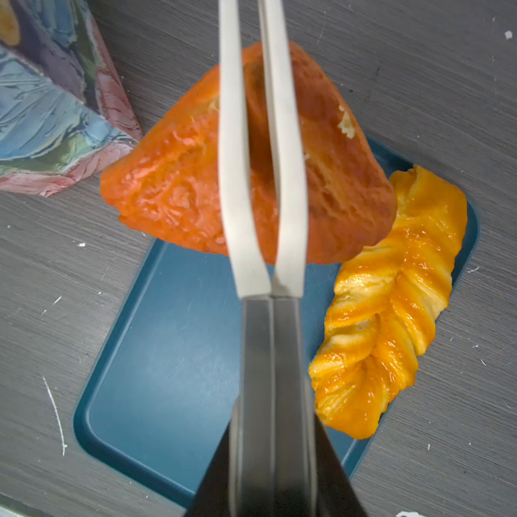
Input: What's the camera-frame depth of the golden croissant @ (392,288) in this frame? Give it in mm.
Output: about 253 millimeters
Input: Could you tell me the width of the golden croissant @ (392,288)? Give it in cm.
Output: about 8.9 centimeters
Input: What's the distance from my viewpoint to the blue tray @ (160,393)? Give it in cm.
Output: about 28.7 centimeters
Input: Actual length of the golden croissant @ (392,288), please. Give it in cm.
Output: about 22.0 centimeters
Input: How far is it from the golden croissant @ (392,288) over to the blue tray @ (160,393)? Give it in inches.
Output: about 9.5 inches
